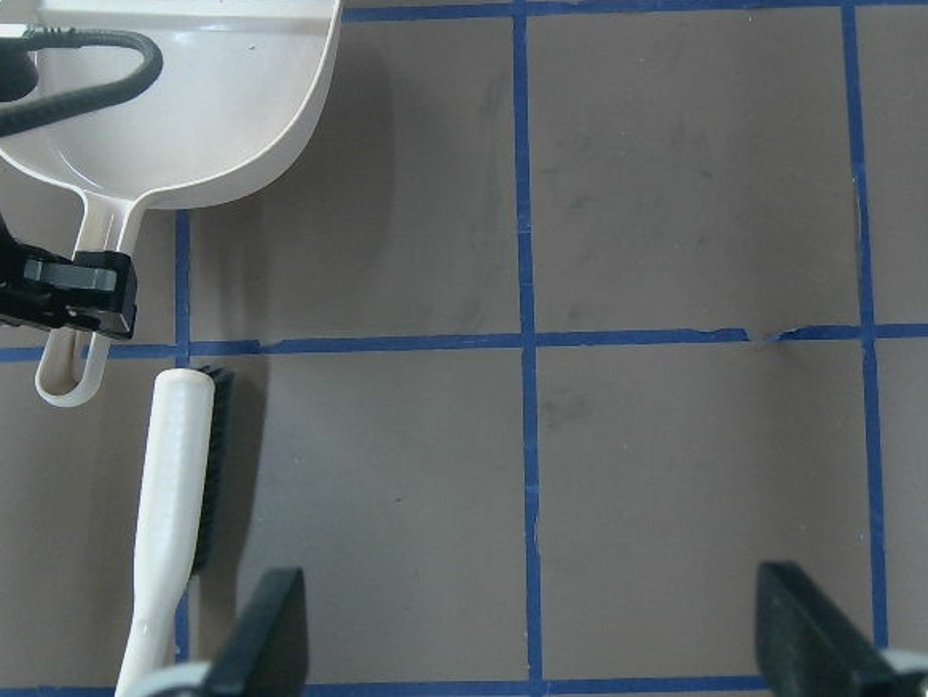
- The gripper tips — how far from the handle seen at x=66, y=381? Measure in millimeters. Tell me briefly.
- The fingertips are 359 mm from the handle seen at x=66, y=381.
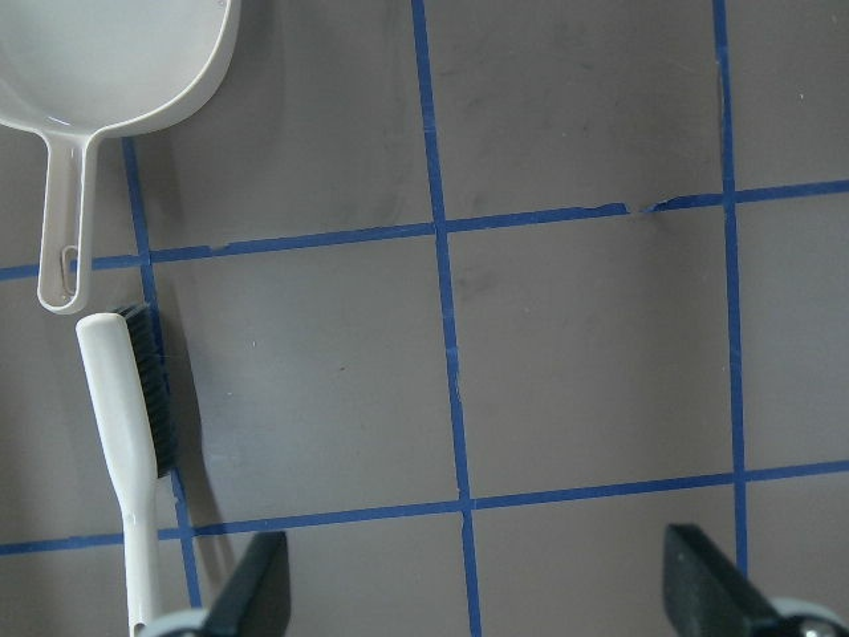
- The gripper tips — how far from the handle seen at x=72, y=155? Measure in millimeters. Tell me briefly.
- The fingertips are 434 mm from the handle seen at x=72, y=155.
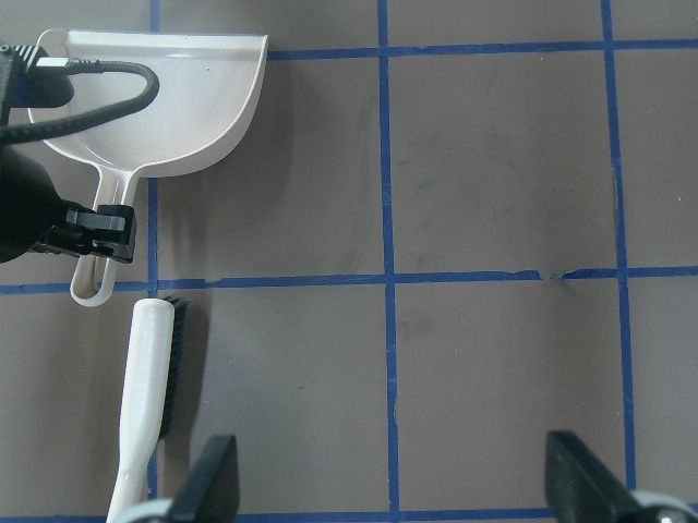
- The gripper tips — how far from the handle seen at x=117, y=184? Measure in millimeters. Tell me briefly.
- The fingertips are 412 mm from the handle seen at x=117, y=184.
